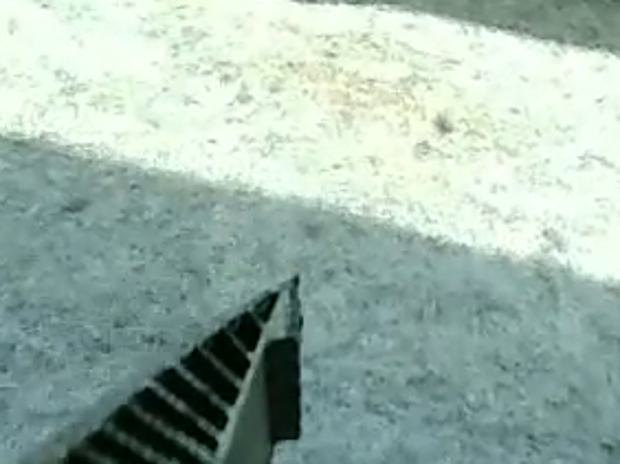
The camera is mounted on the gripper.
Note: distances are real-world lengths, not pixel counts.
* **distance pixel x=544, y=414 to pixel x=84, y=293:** 12 centimetres.
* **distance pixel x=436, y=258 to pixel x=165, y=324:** 7 centimetres.
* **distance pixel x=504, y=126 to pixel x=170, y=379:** 22 centimetres.
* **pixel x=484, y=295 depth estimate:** 26 centimetres.
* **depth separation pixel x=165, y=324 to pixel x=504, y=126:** 6 centimetres.
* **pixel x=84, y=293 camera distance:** 25 centimetres.
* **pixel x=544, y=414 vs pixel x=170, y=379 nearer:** Pixel x=170, y=379.
